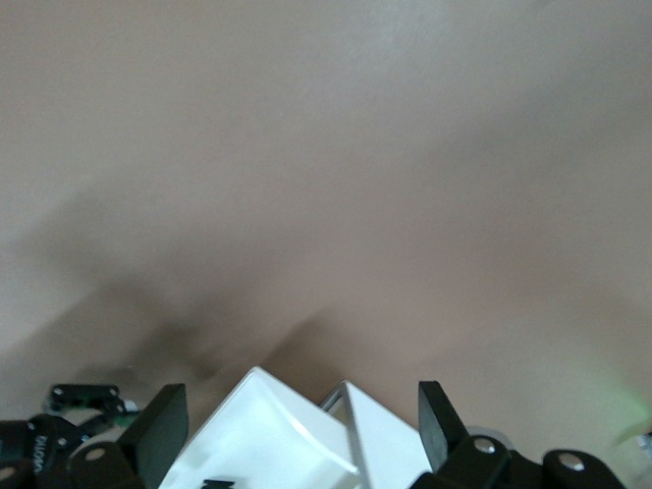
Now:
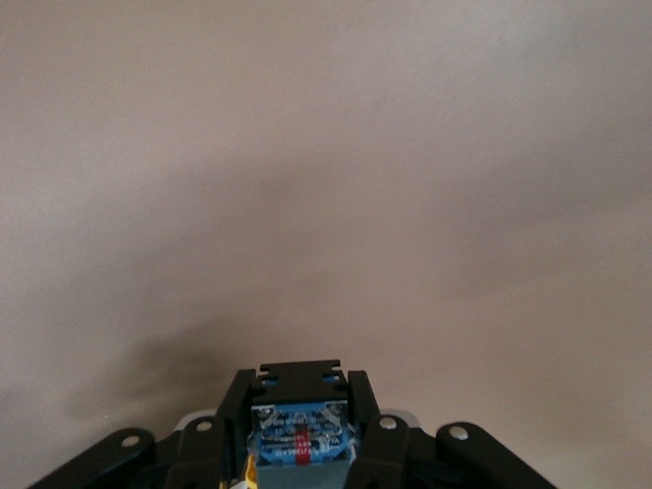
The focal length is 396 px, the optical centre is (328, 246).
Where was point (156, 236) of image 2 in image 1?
[136, 189]
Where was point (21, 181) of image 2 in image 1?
[16, 169]
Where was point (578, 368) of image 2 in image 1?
[516, 222]
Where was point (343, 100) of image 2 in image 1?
[259, 38]
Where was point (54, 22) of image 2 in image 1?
[16, 28]
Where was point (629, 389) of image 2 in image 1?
[564, 231]
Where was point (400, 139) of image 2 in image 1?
[312, 59]
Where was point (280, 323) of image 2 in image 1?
[257, 241]
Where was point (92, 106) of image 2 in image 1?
[61, 91]
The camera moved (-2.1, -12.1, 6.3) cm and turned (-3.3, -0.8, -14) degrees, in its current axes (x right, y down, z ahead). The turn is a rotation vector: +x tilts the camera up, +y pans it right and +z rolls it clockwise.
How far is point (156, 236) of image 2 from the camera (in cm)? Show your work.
In image 1: (136, 189)
Lens distortion: small
With the camera's turn undone = (136, 189) rotated by (3.3, 0.8, 14) degrees = (163, 122)
Disparity in y = 122 − 236 = -114 px
Pixels from centre = 122 − 246 = -124 px
Depth = (focal length × move down − pixels from centre × move ahead) / disparity = (396 × (-12.1) − (-124) × 6.3) / (-114) = (-4791.6 − (-781.2)) / (-114) = -4010.4 / (-114) = 35.2 cm
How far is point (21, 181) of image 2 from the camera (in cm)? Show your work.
In image 1: (16, 169)
Lens distortion: small
With the camera's turn undone = (16, 169) rotated by (3.3, 0.8, 14) degrees = (50, 73)
Disparity in y = 73 − 181 = -108 px
Pixels from centre = 73 − 246 = -173 px
Depth = (focal length × move down − pixels from centre × move ahead) / disparity = (396 × (-12.1) − (-173) × 6.3) / (-108) = (-4791.6 − (-1089.9)) / (-108) = -3701.7 / (-108) = 34.3 cm
